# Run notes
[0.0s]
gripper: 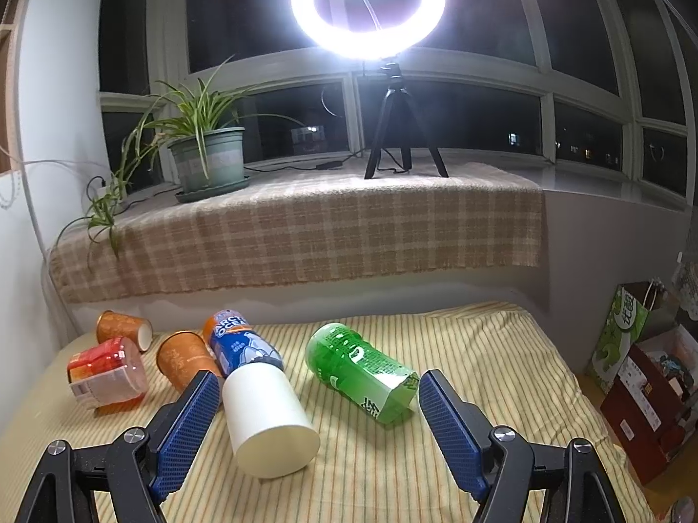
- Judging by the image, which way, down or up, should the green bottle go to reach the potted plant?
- up
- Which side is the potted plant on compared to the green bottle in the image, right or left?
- left
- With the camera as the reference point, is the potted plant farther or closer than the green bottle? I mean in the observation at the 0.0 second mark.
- farther
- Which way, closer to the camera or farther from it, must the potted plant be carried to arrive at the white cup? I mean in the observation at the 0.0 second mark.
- closer
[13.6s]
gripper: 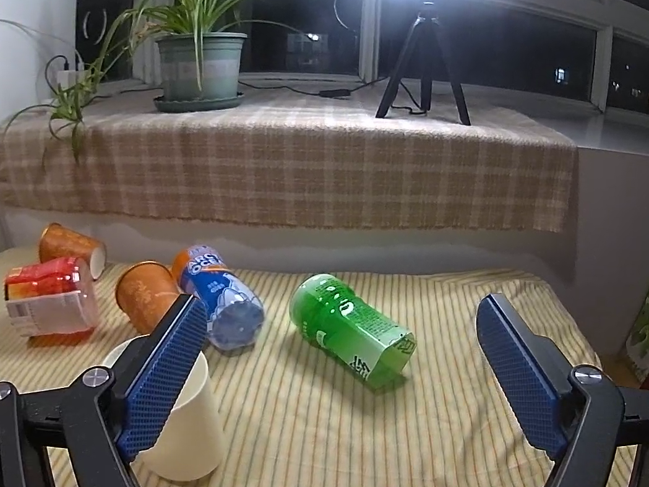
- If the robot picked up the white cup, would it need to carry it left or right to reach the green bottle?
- right
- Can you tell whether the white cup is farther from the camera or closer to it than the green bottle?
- closer
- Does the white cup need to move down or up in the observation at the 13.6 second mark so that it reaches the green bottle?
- up
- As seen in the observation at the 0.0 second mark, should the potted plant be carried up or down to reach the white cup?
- down
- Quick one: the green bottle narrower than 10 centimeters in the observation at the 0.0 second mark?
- yes
